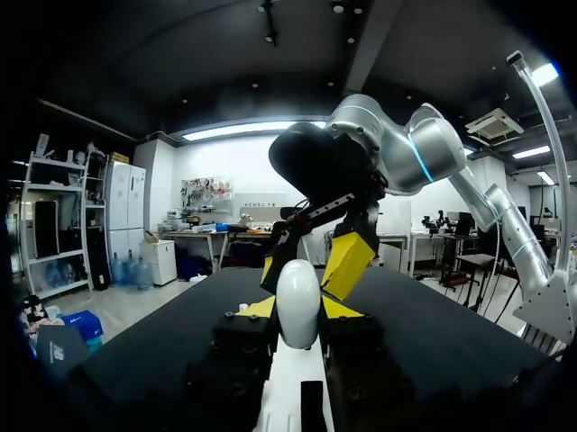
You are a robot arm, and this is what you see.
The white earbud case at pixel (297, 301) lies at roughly 0.09 m from the camera.
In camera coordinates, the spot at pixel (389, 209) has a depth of 3.11 m.
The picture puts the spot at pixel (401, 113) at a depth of 2.67 m.
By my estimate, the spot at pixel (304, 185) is 0.20 m from the camera.
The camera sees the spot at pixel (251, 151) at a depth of 3.18 m.
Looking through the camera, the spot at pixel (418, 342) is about 0.23 m away.
